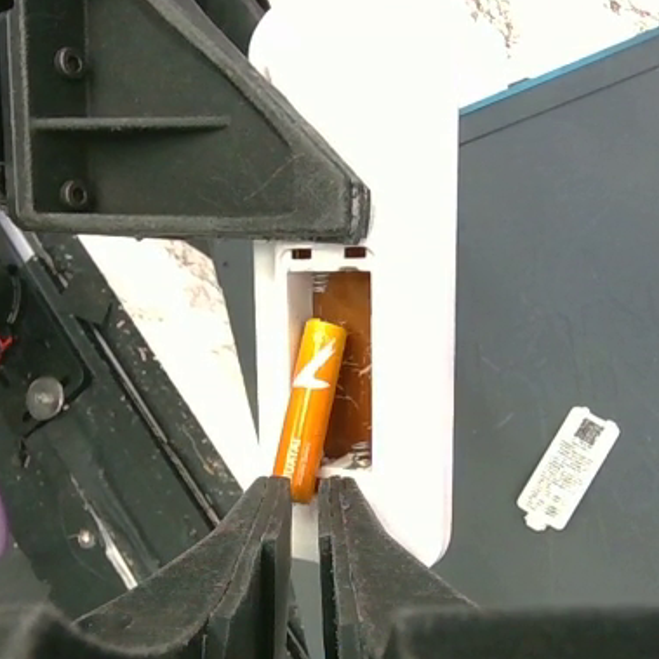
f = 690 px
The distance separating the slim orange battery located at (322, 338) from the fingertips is 1.4 in.
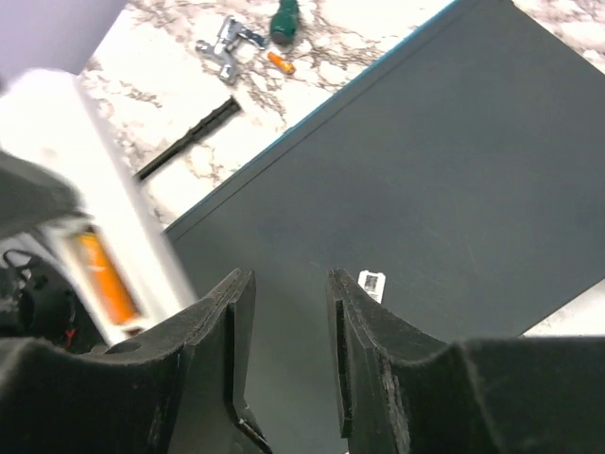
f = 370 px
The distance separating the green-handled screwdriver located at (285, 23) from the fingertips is 16.2 in.
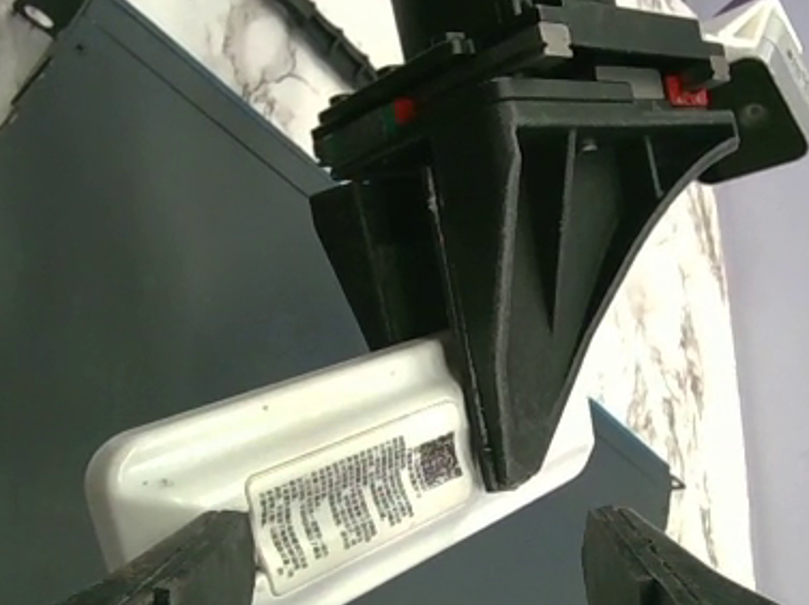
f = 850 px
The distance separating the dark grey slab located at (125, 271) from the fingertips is 8.7 in.
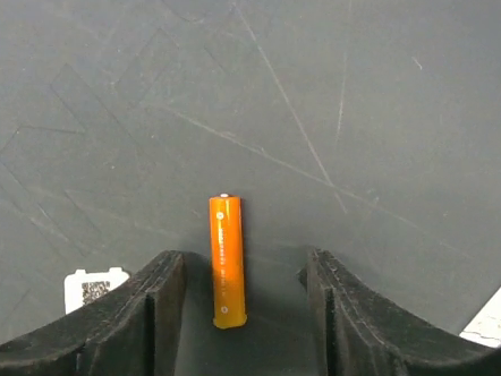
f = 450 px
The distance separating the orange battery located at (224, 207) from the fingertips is 0.8 in.
